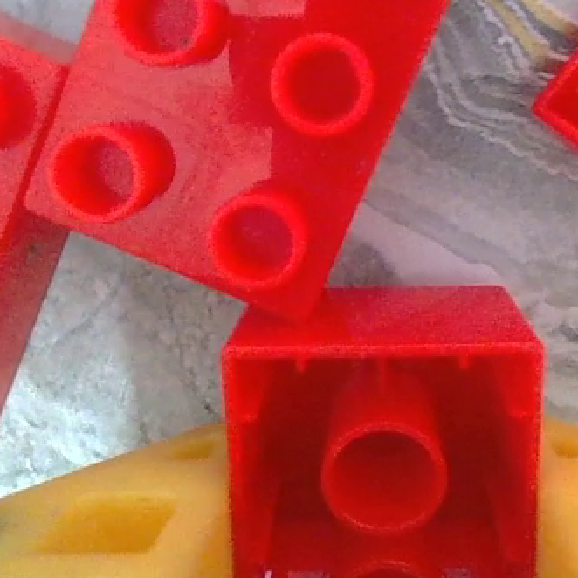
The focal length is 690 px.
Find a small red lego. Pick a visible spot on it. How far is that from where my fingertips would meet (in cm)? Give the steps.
Where the fingertips would meet: at (379, 454), depth ≈ 9.3 cm
Small red lego: at (383, 414), depth ≈ 6.2 cm
Forward = object depth - fingertip depth = 6.2 - 9.3 = -3.1 cm
Right of the fingertips ≈ 0.0 cm
Down from the fingertips ≈ -1.5 cm
Distance = √(forward² + right² + down²) = √((-3.1)² + 0.0² + (-1.5)²) = 3.4 cm
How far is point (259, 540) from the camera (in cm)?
6.8
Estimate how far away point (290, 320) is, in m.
0.072
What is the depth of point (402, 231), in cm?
8.9
